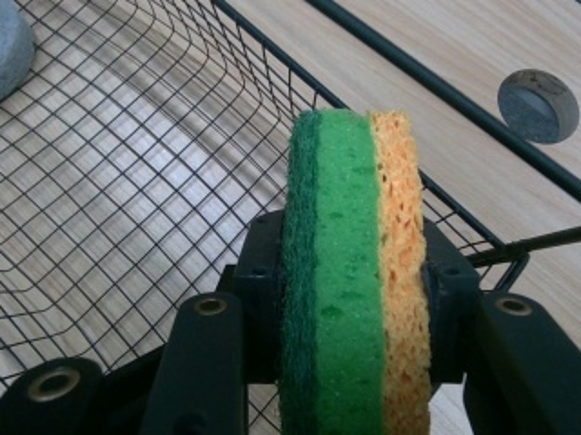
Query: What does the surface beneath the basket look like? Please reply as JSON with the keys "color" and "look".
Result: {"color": "light beige", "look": "wood grain"}
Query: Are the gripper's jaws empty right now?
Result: No, they are holding a layered green and orange sponge.
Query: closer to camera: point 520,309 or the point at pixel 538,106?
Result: point 520,309
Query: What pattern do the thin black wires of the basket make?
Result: A crisscross grid
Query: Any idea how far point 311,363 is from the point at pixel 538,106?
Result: 24.2 centimeters
